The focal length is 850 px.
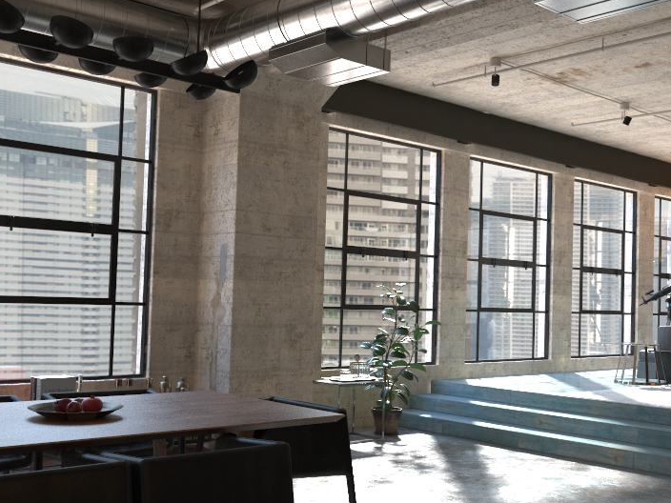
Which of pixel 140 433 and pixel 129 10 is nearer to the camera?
pixel 140 433

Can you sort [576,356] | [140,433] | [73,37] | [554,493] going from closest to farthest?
[140,433] → [73,37] → [554,493] → [576,356]

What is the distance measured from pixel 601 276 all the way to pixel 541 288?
1498 mm

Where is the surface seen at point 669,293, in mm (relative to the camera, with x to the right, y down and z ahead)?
(4919, 624, 12237)

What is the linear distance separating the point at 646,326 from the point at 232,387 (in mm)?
8045

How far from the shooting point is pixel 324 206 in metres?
8.73

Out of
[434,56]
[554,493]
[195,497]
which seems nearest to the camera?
[195,497]

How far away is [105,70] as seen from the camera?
14.5ft

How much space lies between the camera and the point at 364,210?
9.19m

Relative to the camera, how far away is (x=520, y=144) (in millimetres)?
10567

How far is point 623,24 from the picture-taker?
6.81 m

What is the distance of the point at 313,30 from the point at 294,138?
6.17 feet

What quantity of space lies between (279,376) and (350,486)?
2.86 m

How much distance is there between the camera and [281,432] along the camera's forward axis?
4488 mm

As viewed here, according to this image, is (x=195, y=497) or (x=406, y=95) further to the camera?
(x=406, y=95)

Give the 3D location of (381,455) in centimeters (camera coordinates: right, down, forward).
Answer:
(40, 178, 734)

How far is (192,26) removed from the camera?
6906 mm

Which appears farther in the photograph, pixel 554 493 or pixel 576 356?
pixel 576 356

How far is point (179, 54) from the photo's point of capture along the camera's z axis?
6868 mm

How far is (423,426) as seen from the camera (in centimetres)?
881

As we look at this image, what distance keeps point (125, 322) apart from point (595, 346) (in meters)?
7.36

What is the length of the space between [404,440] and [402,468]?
4.45 ft

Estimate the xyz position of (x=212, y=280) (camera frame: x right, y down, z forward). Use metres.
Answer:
(-1.09, 0.26, 7.55)
